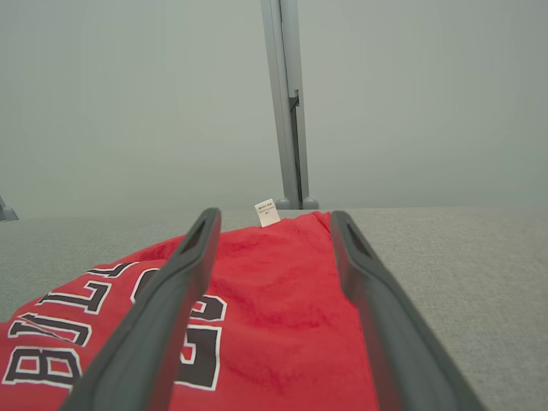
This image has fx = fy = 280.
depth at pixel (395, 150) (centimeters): 60
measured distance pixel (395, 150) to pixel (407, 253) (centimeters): 38
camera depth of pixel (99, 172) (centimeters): 78
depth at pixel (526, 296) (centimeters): 22
